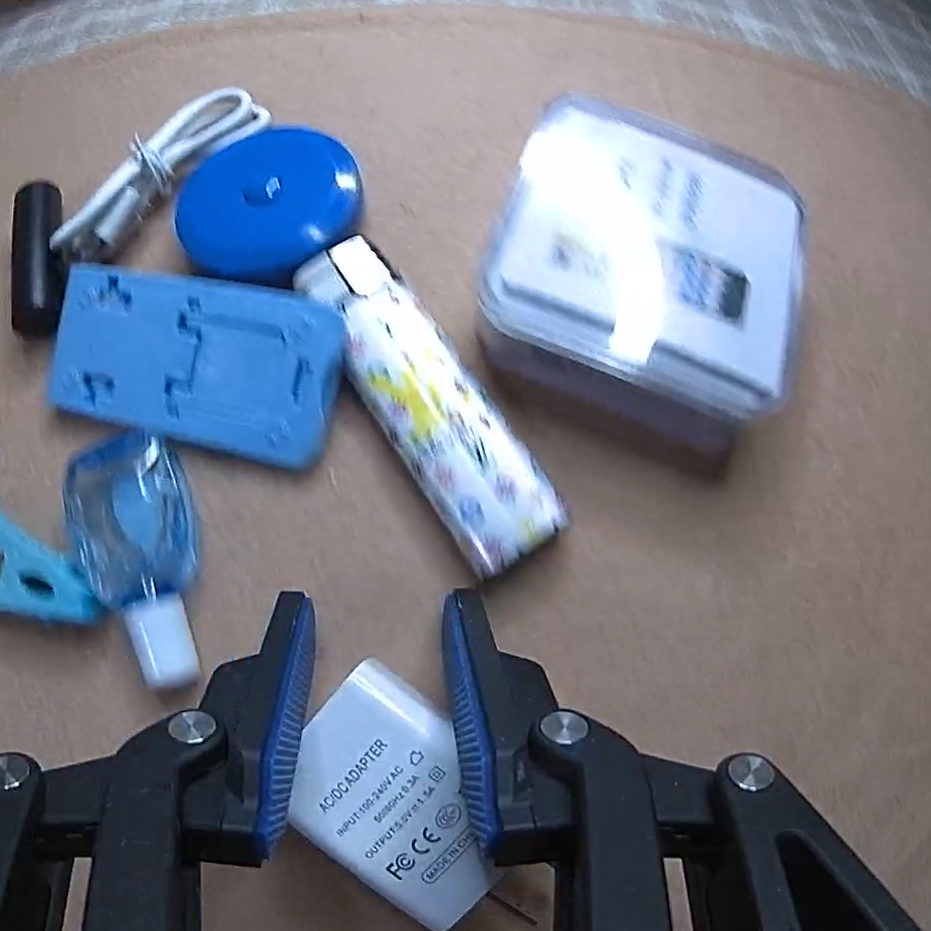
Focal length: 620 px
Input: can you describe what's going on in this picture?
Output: a black gripper with blue pads is reaching over a brown surface, with a white power adapter between its jaws. around it are a coiled white cable, a blue oval object, a flat blue rectangular piece, a patterned lighter-shaped item, a small clear bottle and a clear-lidded box. there's also a black cylinder and part of a teal object near the left edge.
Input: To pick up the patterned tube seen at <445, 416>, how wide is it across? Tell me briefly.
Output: Just about 23mm.
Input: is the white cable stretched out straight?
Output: no, it's bundled up
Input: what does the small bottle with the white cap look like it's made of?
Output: clear plastic
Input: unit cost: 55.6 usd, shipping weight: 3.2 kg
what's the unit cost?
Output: 55.6 usd
